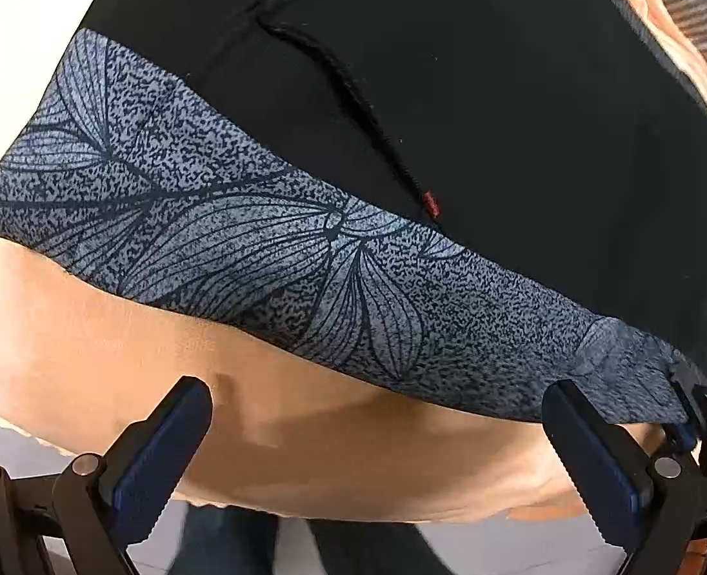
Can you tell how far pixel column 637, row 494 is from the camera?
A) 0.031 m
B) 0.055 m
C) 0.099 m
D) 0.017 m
B
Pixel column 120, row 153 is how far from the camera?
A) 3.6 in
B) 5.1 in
A
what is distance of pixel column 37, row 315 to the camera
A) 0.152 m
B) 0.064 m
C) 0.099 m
C
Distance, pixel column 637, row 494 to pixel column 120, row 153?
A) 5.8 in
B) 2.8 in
A
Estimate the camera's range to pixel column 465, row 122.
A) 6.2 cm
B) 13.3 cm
B
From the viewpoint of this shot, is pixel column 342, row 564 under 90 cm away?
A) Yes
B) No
A
